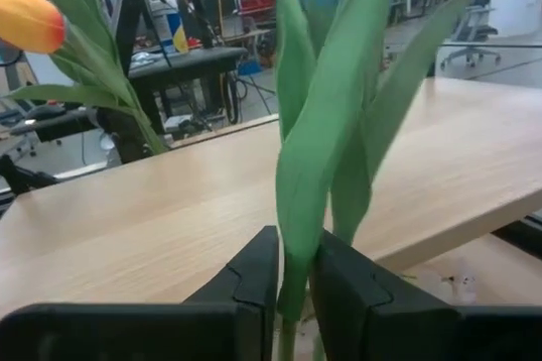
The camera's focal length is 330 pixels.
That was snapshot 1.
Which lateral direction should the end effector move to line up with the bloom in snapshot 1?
left
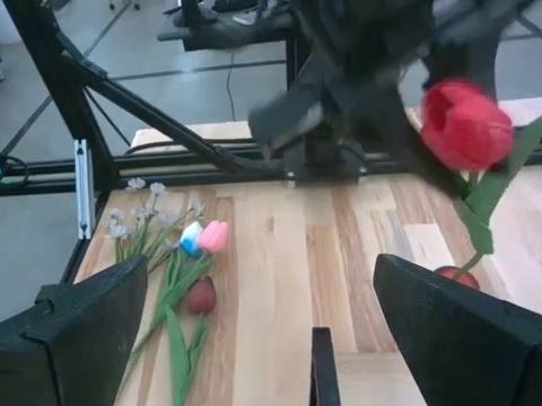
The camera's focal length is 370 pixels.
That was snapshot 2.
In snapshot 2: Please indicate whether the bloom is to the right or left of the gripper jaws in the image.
right
